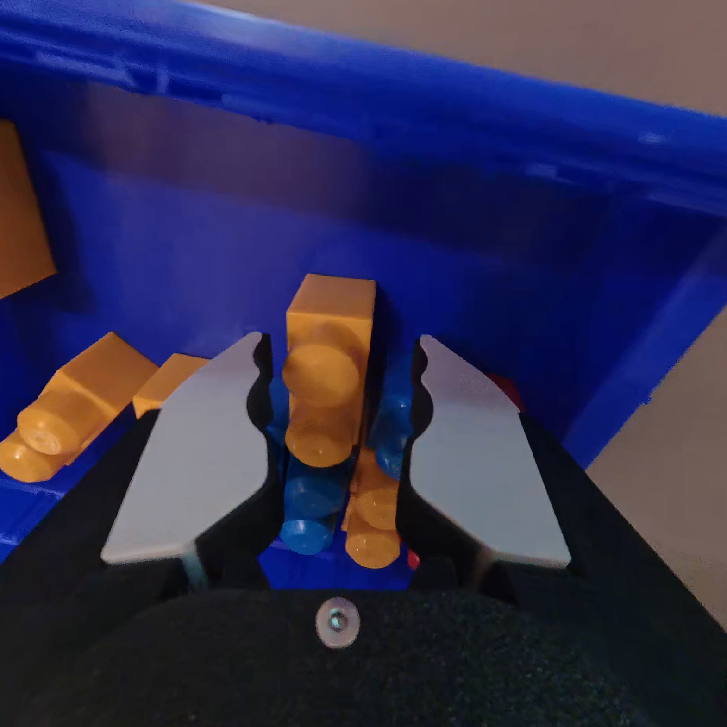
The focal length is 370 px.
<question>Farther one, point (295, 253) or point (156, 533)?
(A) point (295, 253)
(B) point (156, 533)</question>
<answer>A</answer>
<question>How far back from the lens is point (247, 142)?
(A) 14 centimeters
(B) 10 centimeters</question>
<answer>A</answer>
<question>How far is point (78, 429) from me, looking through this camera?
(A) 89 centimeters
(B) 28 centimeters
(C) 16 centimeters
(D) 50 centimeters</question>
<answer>C</answer>
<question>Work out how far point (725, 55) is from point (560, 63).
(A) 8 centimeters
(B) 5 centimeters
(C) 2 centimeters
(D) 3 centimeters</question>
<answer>B</answer>
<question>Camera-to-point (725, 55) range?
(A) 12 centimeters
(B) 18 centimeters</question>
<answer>A</answer>
